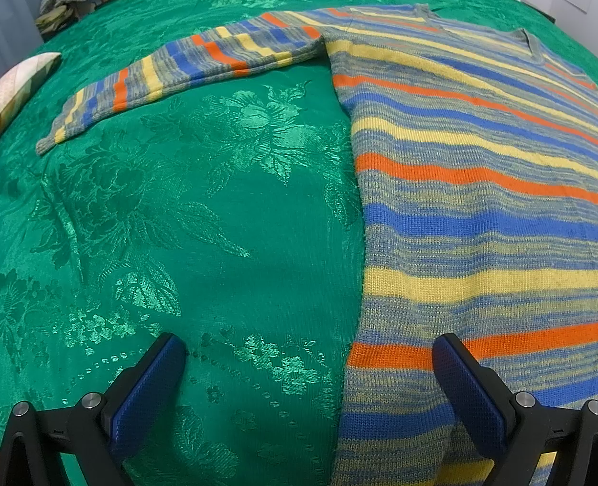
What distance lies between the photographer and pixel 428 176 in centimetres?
12.7

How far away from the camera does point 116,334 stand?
10.2 cm

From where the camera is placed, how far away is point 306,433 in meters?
0.08

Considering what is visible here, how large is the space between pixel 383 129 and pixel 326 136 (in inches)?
1.19

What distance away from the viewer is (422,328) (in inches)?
3.75

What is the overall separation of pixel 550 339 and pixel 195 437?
0.14 meters

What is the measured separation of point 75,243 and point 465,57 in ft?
1.09

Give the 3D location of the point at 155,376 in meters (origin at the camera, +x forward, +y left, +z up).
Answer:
(0.079, 0.046, -0.042)

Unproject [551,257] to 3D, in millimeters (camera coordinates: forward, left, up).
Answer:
(99, -116, -6)

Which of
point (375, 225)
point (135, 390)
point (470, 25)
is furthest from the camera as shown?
point (470, 25)

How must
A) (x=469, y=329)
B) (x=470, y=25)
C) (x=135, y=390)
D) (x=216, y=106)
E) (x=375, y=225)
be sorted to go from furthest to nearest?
1. (x=470, y=25)
2. (x=216, y=106)
3. (x=375, y=225)
4. (x=469, y=329)
5. (x=135, y=390)

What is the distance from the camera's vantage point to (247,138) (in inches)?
5.87

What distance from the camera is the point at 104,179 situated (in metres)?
0.14

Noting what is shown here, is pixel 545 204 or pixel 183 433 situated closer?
pixel 183 433

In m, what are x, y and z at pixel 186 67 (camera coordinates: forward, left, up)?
(0.194, 0.091, 0.141)

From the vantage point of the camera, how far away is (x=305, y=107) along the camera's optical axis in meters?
0.16

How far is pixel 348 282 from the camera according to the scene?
10.8cm

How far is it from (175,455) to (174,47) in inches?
12.30

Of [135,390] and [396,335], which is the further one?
[396,335]

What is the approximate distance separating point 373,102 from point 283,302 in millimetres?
123

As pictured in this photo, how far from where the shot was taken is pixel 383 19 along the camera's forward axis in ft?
0.80

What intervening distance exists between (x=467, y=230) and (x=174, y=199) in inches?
5.25
